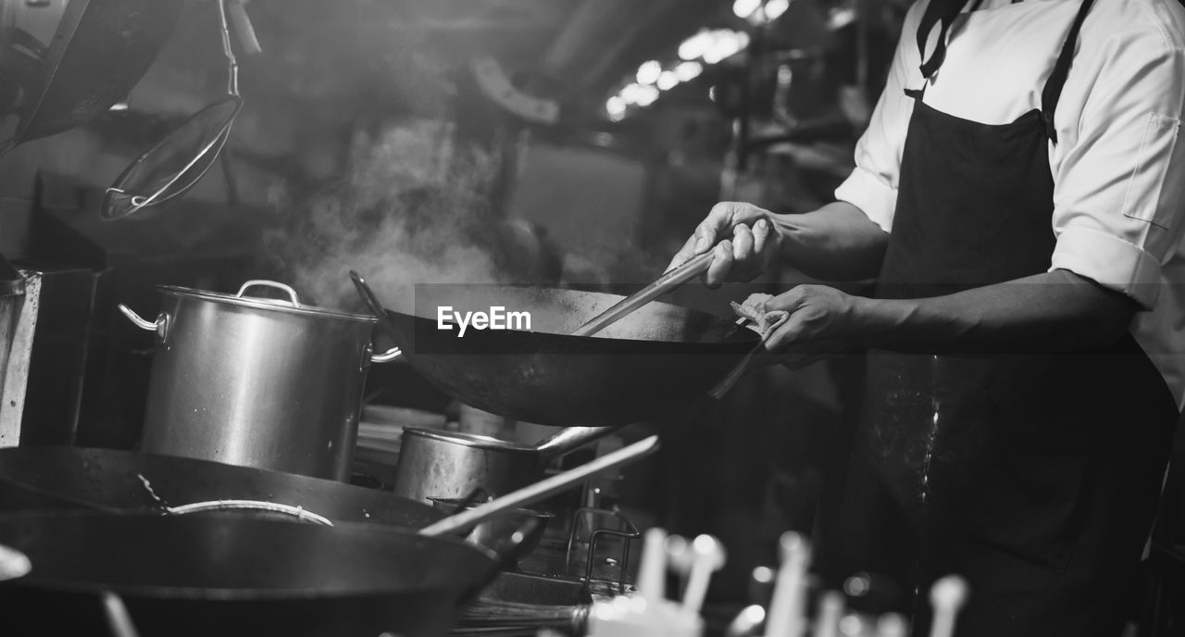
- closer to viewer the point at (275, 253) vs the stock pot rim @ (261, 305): The stock pot rim @ (261, 305)
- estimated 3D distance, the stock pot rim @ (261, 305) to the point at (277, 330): 0.03 m
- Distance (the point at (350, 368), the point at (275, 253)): 0.71 m
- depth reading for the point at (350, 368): 1.70 m
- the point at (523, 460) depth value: 1.76 m
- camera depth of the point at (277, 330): 1.64 m
